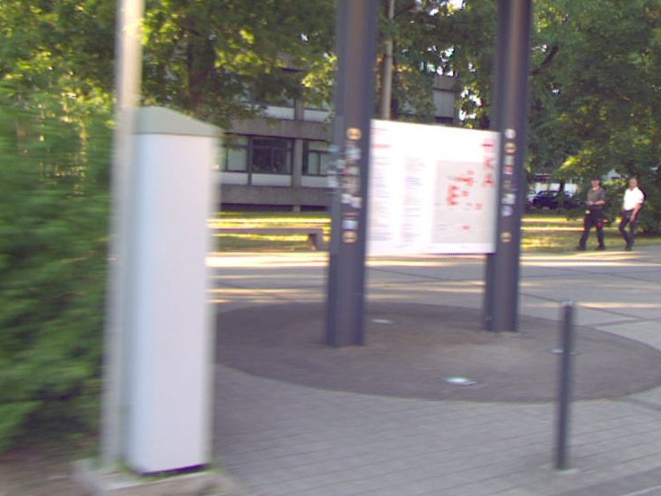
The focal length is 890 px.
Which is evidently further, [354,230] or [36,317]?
[354,230]

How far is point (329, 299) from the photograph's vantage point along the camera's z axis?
8046mm

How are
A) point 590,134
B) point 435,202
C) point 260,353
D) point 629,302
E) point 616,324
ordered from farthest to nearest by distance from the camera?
1. point 590,134
2. point 629,302
3. point 616,324
4. point 435,202
5. point 260,353

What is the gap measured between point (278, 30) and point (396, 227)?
354 inches

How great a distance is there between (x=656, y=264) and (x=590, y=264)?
154 cm

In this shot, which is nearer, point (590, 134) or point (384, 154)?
point (384, 154)

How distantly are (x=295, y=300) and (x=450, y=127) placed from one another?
291 cm

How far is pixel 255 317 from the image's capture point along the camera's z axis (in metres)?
9.10

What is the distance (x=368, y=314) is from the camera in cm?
968

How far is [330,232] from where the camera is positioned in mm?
8015

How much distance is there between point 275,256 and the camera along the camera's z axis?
55.0 feet

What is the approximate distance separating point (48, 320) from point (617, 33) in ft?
82.8

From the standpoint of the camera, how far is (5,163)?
4.79 m

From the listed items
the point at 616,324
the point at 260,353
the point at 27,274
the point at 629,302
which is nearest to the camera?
the point at 27,274

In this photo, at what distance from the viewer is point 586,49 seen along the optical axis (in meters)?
30.5

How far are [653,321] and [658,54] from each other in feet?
59.0

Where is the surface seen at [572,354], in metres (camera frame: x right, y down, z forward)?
(2.20, 0.92, 8.05)

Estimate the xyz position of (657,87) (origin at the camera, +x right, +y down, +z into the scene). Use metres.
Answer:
(10.21, -4.82, 27.34)

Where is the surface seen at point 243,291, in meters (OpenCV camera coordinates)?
(-1.05, 0.50, 10.95)

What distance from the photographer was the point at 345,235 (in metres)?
8.04

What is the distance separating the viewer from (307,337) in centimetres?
822

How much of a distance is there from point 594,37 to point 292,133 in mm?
25281

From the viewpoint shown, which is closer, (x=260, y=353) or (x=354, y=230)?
(x=260, y=353)
